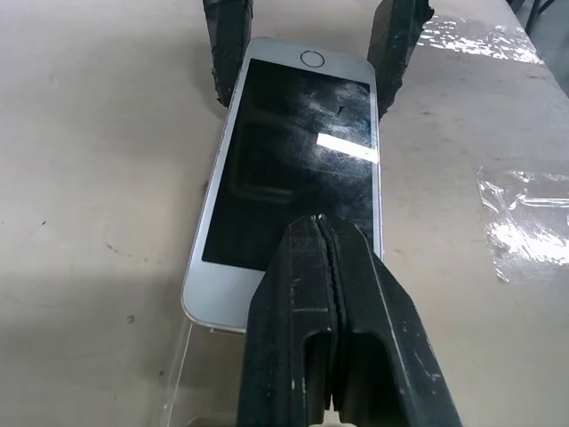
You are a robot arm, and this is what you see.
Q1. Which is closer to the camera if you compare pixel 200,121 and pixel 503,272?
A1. Pixel 503,272.

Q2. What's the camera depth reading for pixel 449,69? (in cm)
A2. 18.9 cm.

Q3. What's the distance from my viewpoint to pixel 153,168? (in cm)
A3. 12.9 cm.

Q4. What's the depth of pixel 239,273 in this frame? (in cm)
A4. 9.4 cm.

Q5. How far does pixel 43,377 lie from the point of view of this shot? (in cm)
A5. 8.8 cm.

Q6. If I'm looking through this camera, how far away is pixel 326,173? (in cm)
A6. 11.3 cm.

